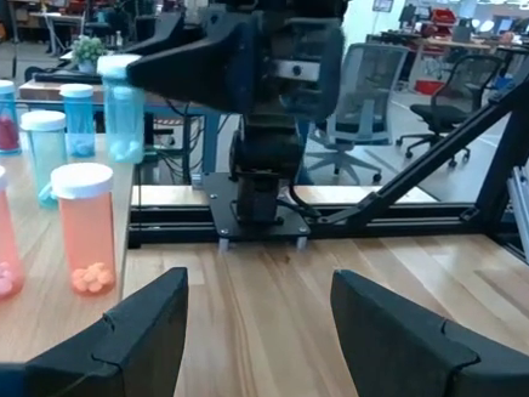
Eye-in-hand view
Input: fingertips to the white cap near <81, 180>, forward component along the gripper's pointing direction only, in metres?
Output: 0.066
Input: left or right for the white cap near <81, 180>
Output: left
